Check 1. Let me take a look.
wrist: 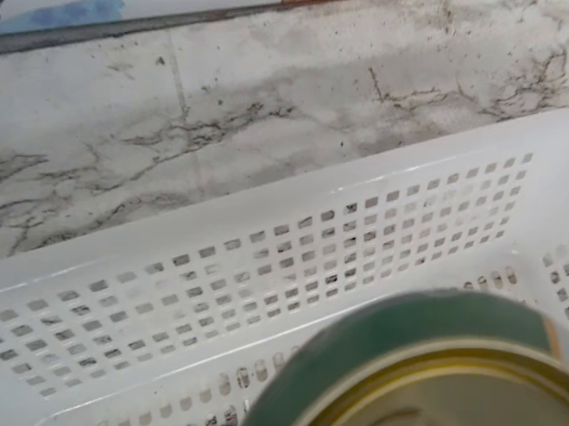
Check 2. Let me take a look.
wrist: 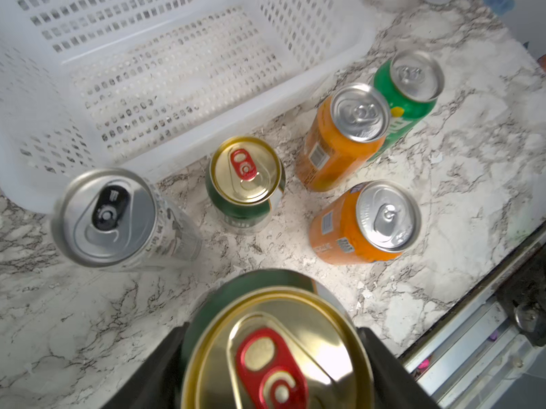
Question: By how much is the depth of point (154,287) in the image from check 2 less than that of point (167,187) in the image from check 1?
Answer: 0.114 metres.

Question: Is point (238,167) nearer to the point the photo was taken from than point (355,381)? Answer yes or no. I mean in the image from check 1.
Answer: No.

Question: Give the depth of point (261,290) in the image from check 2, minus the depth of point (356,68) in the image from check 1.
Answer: -0.315 metres.

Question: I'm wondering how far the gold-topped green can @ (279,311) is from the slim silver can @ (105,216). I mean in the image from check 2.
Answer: 0.114 metres.

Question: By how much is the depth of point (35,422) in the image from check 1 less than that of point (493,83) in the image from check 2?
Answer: 0.073 metres.

